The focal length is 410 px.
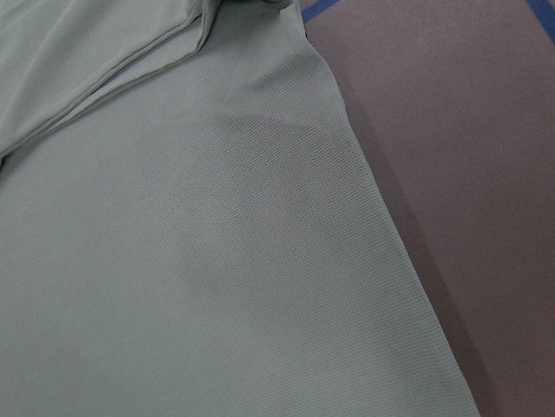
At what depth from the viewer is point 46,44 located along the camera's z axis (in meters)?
0.409

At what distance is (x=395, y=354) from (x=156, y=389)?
18.8cm

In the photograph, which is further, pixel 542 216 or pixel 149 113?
pixel 149 113

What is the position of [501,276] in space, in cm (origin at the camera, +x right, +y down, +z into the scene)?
(13.1, 3.9, 24.1)

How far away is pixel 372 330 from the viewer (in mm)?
265

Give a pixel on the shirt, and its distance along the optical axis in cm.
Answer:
(213,261), 31.6 cm

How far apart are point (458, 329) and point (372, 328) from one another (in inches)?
1.99

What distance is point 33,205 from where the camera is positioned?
0.401 metres

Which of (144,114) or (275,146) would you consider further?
(144,114)

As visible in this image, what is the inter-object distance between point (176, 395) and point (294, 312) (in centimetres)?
11.7

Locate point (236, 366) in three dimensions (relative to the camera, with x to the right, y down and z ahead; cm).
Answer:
(-2.9, 11.4, 30.0)

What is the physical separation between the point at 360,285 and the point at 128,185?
0.214 m

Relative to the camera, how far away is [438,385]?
0.806ft

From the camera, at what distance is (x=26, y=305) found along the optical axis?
39.1 cm

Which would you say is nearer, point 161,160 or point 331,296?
point 331,296

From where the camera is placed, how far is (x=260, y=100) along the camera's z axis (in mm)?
314

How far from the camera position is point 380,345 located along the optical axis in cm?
26.3

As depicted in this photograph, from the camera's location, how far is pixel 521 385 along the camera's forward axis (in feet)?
0.760
